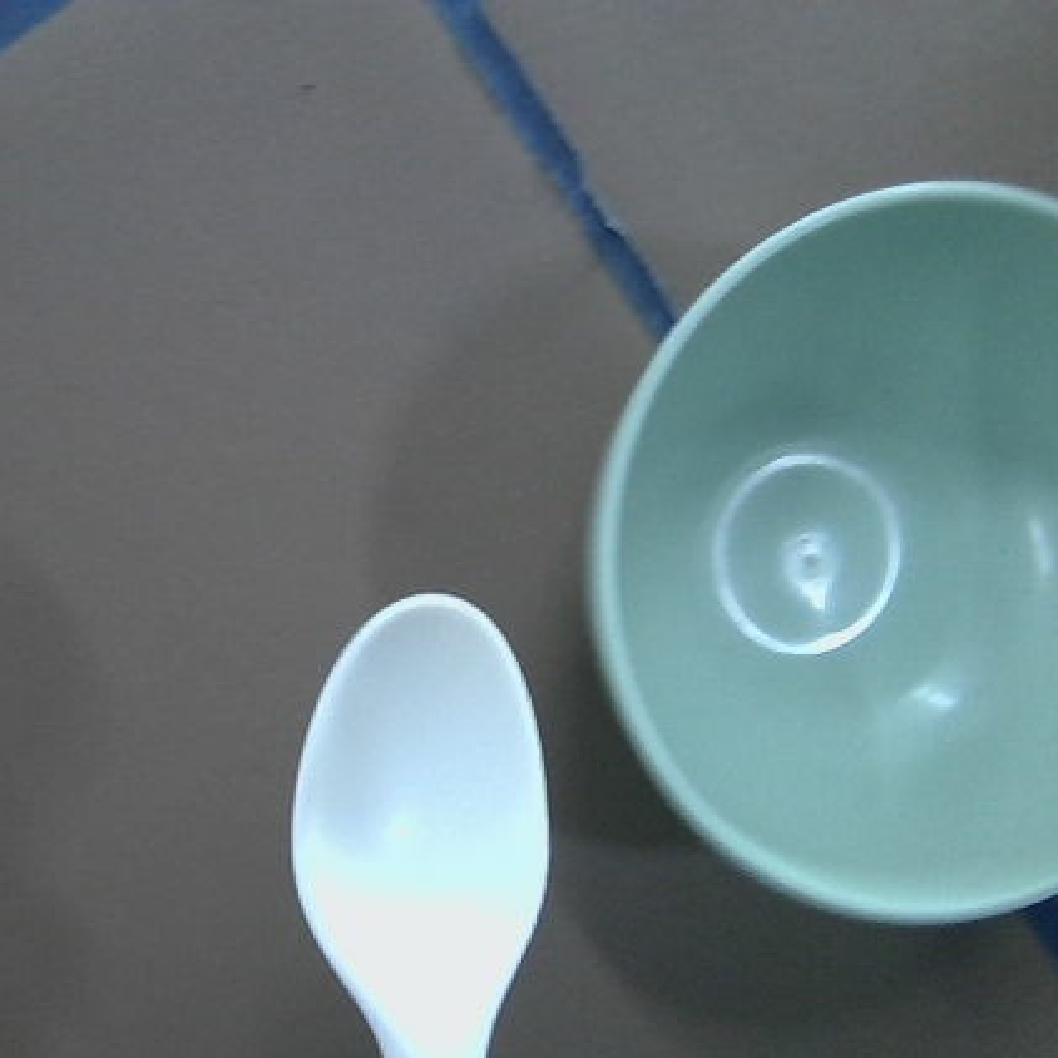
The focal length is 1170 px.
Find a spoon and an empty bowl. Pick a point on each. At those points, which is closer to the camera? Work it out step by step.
Spoon: at (419, 856), depth ≈ 15.4 cm
Empty bowl: at (896, 555), depth ≈ 26.6 cm
Compare the depths: 15.4 < 26.6
Closer to the camera: spoon
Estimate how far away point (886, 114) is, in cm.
27.2
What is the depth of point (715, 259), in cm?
26.8
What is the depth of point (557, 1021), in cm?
26.6
